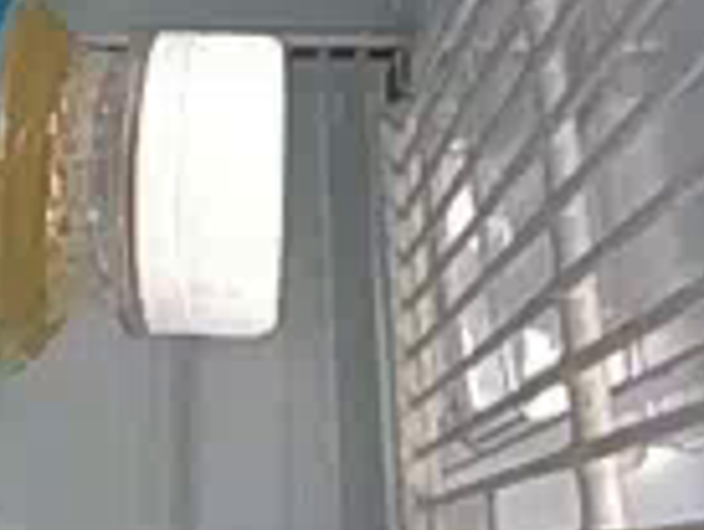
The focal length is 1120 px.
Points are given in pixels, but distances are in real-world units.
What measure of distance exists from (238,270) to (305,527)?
277 mm

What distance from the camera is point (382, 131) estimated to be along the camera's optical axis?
424 millimetres

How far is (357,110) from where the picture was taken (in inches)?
17.22

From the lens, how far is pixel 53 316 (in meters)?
0.151

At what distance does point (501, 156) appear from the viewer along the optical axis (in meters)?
0.299

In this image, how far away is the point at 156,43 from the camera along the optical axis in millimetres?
148

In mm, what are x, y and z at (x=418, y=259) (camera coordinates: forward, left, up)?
(393, -22, 3)

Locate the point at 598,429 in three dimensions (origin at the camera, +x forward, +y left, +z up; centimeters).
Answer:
(22.9, -4.7, -3.1)

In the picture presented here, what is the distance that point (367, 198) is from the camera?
1.430 feet

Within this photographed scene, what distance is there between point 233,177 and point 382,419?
0.286 m

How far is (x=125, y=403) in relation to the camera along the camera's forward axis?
409mm

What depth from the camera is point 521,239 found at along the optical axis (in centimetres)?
26.8

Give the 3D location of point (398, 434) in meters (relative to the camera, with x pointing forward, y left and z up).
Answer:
(0.397, -0.015, -0.058)

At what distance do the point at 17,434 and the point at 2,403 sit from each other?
0.041 feet

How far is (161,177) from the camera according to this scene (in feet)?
0.459
